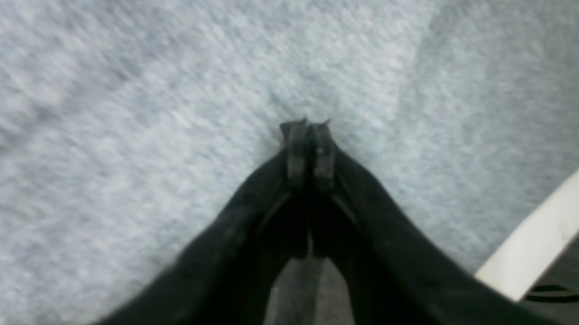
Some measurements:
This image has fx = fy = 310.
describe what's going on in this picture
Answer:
a soft-looking grey fabric fills most of the view, with dark gripper fingers coming up from the bottom and meeting near the middle. a pale strip and a bit of something dark show at the lower right. the whole shot is a little blurry.
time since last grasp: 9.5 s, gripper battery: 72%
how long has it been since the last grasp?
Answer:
it's been 9.5 seconds since the last grasp.
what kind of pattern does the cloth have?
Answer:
speckled, heathered grey
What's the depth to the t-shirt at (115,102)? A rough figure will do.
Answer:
About 10 cm.
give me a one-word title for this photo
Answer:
fabric
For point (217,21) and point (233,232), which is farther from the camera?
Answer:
Point (217,21).
